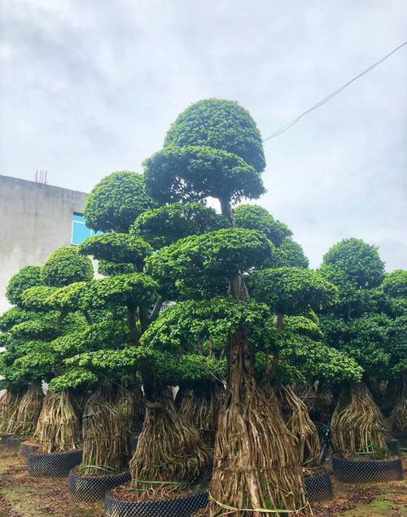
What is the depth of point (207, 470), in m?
6.742
